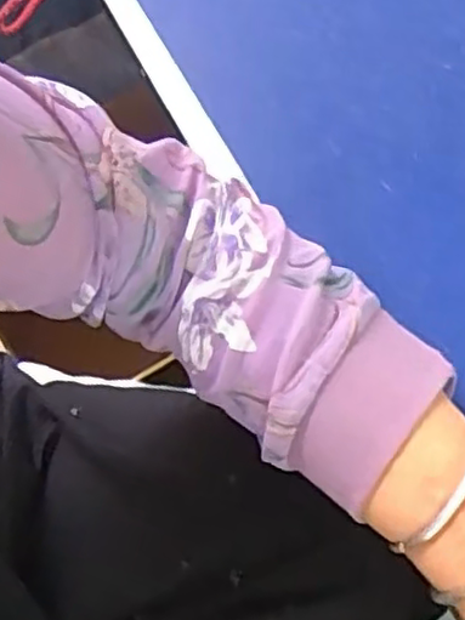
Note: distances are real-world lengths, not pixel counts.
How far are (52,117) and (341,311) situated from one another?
15.1 centimetres

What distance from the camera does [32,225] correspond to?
12.49 inches

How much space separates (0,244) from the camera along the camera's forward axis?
1.030 feet

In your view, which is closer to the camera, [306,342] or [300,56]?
[306,342]

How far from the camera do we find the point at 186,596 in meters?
0.475

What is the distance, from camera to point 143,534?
0.464m

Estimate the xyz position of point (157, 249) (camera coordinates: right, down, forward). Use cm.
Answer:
(-3.5, -2.8, 36.6)

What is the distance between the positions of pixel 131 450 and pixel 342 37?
29.5 cm

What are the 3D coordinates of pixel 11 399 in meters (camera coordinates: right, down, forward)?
(-0.136, 0.055, 0.498)

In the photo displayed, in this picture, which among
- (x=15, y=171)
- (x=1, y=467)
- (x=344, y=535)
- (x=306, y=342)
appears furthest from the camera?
(x=1, y=467)

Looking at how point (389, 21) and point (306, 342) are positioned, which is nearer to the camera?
point (306, 342)

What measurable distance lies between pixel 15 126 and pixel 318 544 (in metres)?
0.269

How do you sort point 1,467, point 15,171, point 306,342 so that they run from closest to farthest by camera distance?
point 15,171 → point 306,342 → point 1,467

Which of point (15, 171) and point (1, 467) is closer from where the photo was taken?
point (15, 171)

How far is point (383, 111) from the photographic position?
483 mm

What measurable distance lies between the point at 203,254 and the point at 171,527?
173 millimetres

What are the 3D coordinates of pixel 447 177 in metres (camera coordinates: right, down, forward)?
(0.125, -0.077, 0.461)

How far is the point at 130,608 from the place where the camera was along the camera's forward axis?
0.486 m

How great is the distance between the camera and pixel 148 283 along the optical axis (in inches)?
14.46

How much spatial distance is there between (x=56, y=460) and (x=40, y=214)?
0.203 m

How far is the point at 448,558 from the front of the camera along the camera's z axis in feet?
1.035

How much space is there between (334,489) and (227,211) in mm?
133

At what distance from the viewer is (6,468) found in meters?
0.483
